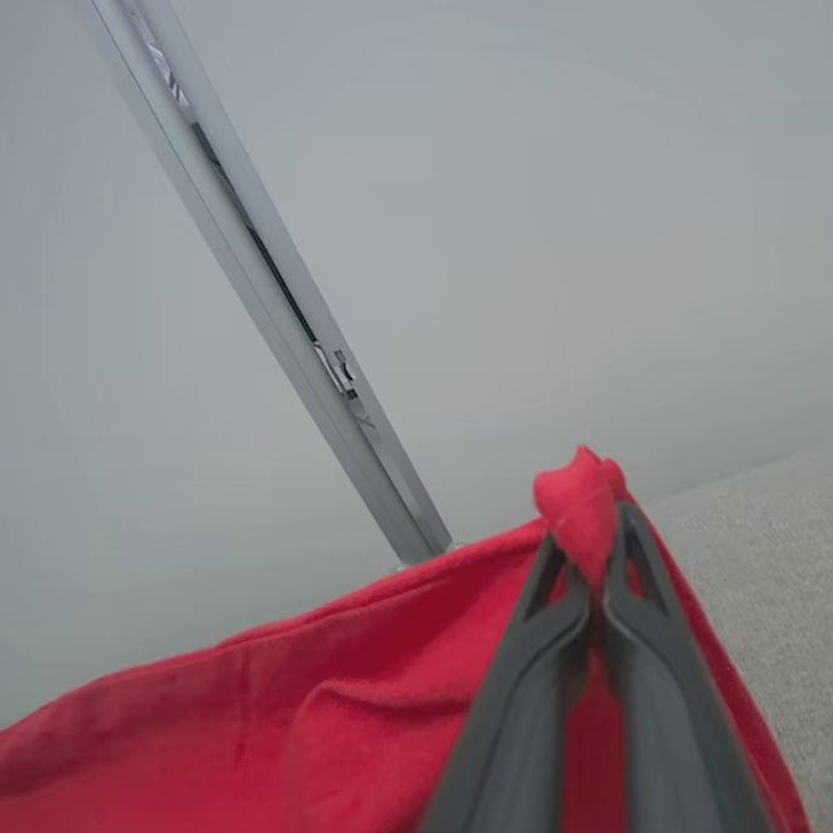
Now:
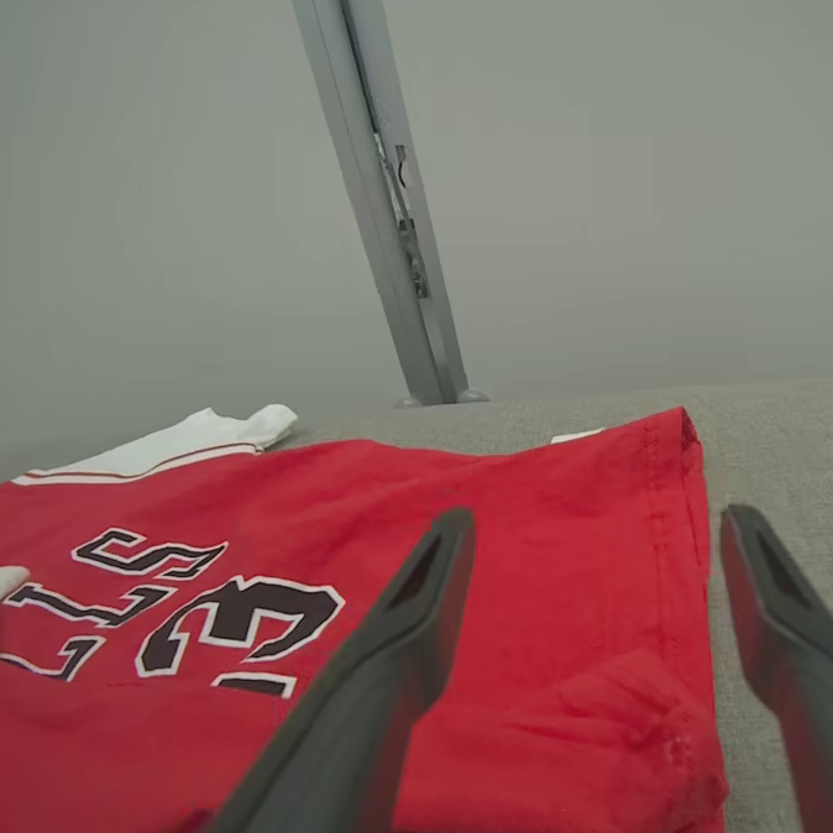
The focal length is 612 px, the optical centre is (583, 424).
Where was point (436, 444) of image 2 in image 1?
hidden
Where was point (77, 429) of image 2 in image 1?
[93, 668]
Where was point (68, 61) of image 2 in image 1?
[25, 342]
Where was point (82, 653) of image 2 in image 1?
out of view
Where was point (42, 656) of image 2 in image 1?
out of view
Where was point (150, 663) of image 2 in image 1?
out of view
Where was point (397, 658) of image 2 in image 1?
on the gripper
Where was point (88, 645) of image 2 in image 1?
out of view
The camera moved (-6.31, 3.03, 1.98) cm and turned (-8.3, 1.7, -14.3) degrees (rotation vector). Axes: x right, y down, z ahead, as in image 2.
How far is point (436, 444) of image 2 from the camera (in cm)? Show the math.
In image 1: hidden, so can't triangulate
Depth by eye ~ 36.4 cm
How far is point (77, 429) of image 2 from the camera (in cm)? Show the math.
In image 1: (93, 668)
Lens distortion: too large to triangulate
Depth by eye ~ 78.6 cm
